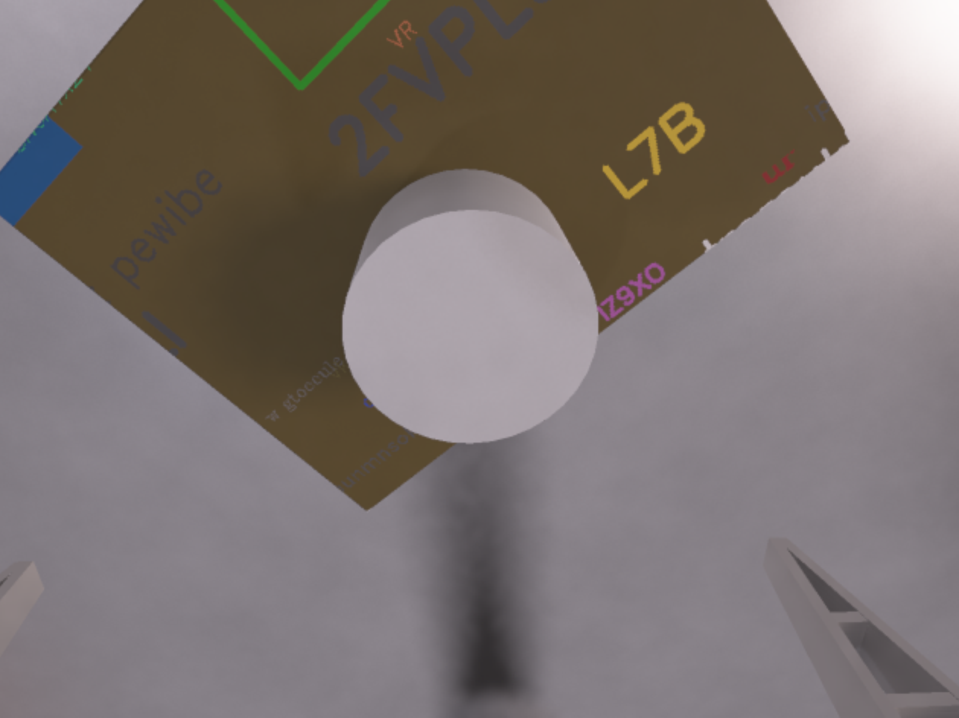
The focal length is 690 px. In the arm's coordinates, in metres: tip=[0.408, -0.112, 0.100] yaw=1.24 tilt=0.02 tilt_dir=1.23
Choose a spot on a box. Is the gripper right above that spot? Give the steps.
Box: at (372, 96)
Spot straight below the gripper: (415, 374)
Gap right in the picture ~ -0.009 m
Gap up in the picture ~ 0.055 m
Picture right, in the arm's axes = (cos(yaw), sin(yaw)) = (cos(1.24), sin(1.24)) = (0.325, 0.946)
Picture up, in the arm's axes = (-sin(yaw), cos(yaw)) = (-0.946, 0.325)
Move = gap right * picture right + gap up * picture up = -0.009 * (0.325, 0.946) + 0.055 * (-0.946, 0.325) = (-0.055, 0.009) m
New position = tip + move = (0.408, -0.112) + (-0.055, 0.009) = (0.353, -0.103) m
Length of the move = sqrt((-0.055)**2 + 0.009**2) = 0.056 m
Lined up (within 0.02 m)? 0.056 >= 0.02, so no
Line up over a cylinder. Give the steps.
Cylinder: at (468, 309)
Spot straight below the gripper: (415, 374)
Gap right in the picture ~ 0.012 m
Gap up in the picture ~ 0.016 m
Picture right, in the arm's axes = (cos(yaw), sin(yaw)) = (cos(1.24), sin(1.24)) = (0.325, 0.946)
Picture up, in the arm's axes = (-sin(yaw), cos(yaw)) = (-0.946, 0.325)
Move = gap right * picture right + gap up * picture up = 0.012 * (0.325, 0.946) + 0.016 * (-0.946, 0.325) = (-0.011, 0.017) m
New position = tip + move = (0.408, -0.112) + (-0.011, 0.017) = (0.397, -0.095) m
Length of the move = sqrt((-0.011)**2 + 0.017**2) = 0.02025 m
Lined up to begin with (within 0.02 m)? 0.02025 >= 0.02, so no
